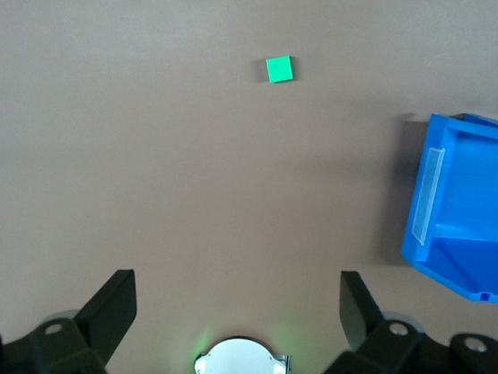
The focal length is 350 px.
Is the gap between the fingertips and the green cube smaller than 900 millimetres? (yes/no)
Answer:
Yes.
